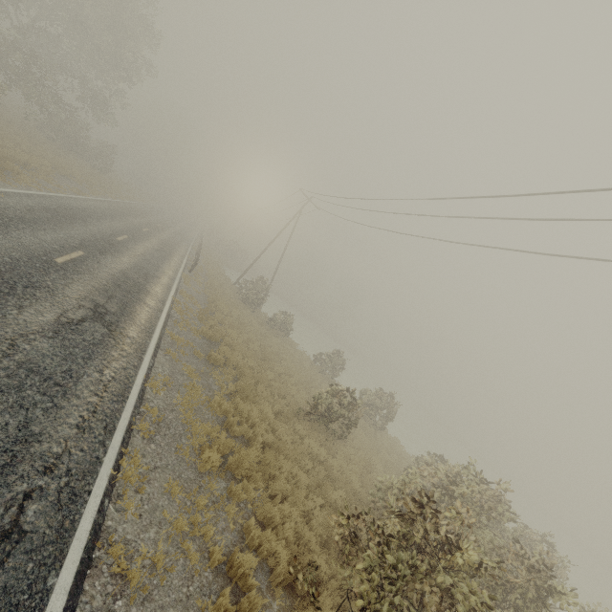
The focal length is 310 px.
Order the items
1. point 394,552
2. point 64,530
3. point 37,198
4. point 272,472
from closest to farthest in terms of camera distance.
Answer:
1. point 64,530
2. point 394,552
3. point 272,472
4. point 37,198

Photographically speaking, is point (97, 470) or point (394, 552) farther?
point (394, 552)

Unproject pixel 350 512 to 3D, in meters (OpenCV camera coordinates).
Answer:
(1.36, 6.31, 9.37)

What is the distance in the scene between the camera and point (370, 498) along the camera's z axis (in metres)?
9.80

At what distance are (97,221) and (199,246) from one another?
20.4 metres

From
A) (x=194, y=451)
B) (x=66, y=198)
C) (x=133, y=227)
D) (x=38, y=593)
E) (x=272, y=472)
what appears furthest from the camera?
(x=133, y=227)

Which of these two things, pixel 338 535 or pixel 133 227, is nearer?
pixel 338 535

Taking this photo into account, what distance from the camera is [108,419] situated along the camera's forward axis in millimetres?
5930

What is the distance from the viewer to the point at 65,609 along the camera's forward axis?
3.37 m

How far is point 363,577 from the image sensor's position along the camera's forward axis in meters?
5.28

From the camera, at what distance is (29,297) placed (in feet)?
23.7

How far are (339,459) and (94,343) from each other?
8886mm

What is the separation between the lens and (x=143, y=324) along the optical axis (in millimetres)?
10305

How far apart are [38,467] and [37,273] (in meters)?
6.18

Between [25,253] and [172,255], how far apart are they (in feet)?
47.7

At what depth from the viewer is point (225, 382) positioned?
1127 centimetres

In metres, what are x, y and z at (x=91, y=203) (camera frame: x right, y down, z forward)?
(-13.80, -6.61, 19.67)

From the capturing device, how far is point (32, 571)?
341cm

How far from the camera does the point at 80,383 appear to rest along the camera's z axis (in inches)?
242

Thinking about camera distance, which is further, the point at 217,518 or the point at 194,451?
the point at 194,451
